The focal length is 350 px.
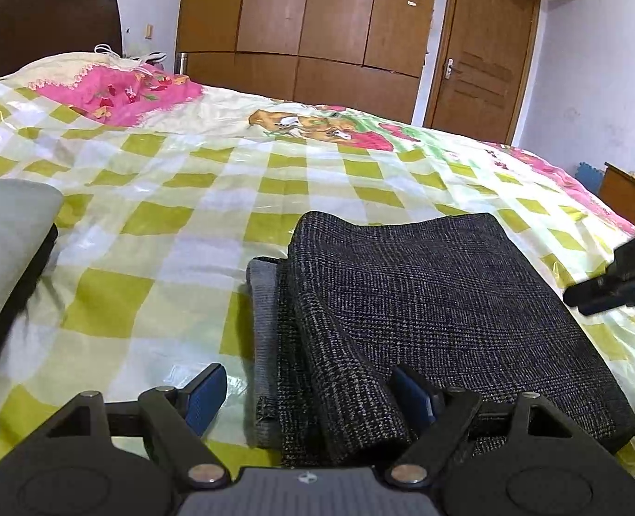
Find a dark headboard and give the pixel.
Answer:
(27, 20)

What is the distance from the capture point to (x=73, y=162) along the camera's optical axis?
1.241 feet

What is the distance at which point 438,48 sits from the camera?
231.0 cm

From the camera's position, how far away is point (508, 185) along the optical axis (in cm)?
58.2

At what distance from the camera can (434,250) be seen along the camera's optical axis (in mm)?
234

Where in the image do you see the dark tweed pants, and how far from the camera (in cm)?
[443, 303], 19.3 cm

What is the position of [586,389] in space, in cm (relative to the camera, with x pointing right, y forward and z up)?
(15.9, 14.4, -7.2)

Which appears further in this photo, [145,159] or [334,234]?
[145,159]

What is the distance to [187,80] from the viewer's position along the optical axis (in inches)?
41.66

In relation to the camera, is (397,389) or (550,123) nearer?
(397,389)

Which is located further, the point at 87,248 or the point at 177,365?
the point at 87,248

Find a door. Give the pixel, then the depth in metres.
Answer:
(476, 62), 2.341 metres

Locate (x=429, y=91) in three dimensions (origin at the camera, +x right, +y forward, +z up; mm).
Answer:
(925, 2517, 1392)

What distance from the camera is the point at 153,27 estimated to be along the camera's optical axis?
1516 mm

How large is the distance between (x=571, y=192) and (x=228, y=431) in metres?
1.057

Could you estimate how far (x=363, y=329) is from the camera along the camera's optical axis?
6.50 inches

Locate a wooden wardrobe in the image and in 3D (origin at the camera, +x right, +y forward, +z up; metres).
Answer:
[304,29], at (-0.067, 1.864, 1.477)

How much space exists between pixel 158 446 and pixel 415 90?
2463 mm

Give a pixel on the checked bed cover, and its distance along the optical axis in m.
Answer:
(166, 210), 0.302 m

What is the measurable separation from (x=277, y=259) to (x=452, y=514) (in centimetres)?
20.3

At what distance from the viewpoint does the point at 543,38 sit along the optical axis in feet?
6.944

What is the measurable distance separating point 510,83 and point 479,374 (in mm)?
3216
